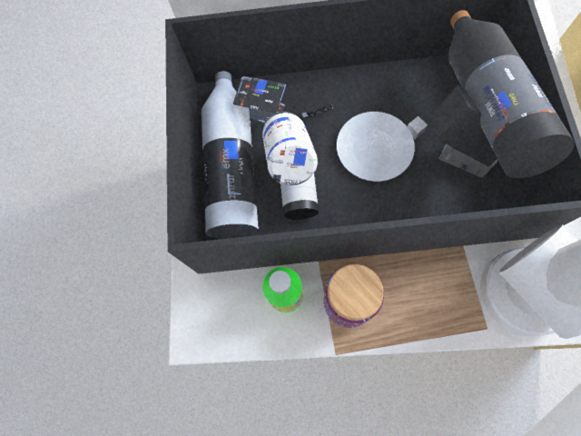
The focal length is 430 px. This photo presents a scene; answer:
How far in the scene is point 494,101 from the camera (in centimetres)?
59.9

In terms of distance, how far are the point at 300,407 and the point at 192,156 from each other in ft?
2.866

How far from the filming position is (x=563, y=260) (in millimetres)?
539

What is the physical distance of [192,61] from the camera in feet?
2.670

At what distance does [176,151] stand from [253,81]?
0.191m

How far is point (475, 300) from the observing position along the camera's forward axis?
0.723m

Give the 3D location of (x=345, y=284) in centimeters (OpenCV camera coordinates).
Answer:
(7.8, 9.5, 61.3)

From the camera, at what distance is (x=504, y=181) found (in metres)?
0.782

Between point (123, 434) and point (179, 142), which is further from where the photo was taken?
point (123, 434)

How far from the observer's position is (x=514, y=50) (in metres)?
0.635

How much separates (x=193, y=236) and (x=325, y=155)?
0.943 feet

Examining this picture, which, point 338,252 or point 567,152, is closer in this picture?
point 567,152

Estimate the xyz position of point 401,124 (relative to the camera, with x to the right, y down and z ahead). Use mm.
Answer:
(208, -174, 810)

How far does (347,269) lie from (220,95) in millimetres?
387

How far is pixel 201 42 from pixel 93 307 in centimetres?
100.9

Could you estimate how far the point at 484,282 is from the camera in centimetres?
71.0

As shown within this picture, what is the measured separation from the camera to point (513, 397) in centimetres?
127.1

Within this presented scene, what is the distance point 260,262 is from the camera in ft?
2.375

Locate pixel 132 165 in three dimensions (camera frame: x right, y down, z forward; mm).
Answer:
(-569, -189, 1564)

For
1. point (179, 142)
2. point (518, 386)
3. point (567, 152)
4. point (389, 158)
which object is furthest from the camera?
point (518, 386)

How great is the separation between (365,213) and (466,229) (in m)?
0.185

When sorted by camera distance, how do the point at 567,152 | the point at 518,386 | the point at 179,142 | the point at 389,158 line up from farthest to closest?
the point at 518,386
the point at 389,158
the point at 179,142
the point at 567,152
